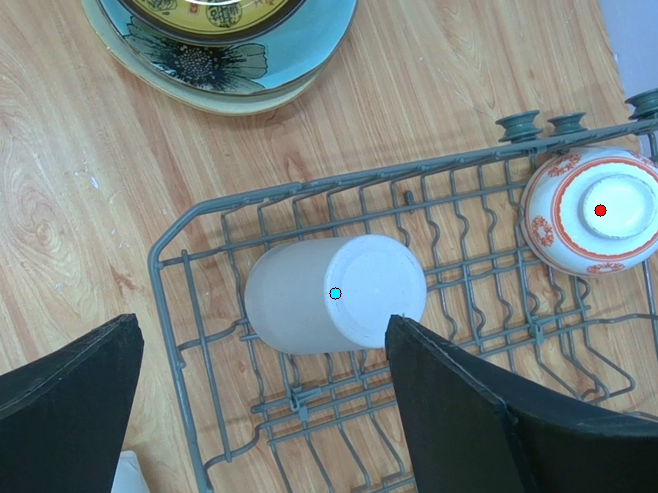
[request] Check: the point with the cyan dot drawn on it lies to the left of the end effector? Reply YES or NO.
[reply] NO.
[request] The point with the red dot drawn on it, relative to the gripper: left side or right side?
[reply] Right.
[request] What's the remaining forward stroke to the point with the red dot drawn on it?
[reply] 189 millimeters.
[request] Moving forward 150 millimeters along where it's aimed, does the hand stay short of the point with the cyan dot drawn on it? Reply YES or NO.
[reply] NO.
